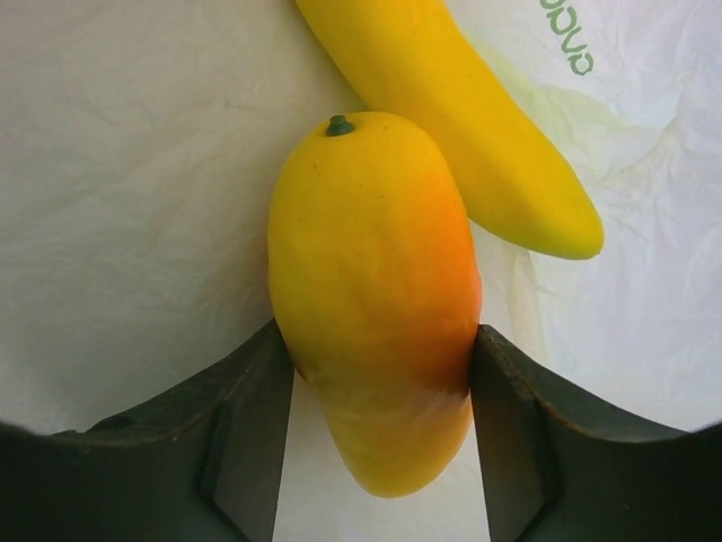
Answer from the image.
point-to-point distance the point at (76, 497)–the yellow banana located at (458, 113) ... 12cm.
point-to-point distance the point at (275, 25)–the yellow-orange mango located at (373, 261) ... 7cm.
point-to-point distance the point at (76, 498)–the point at (429, 456) ... 11cm.
point-to-point distance the point at (272, 512)–the point at (433, 316) ... 6cm.
camera-to-point at (429, 456) distance ... 14cm.
the yellow-orange mango located at (373, 261) depth from viewpoint ... 11cm.
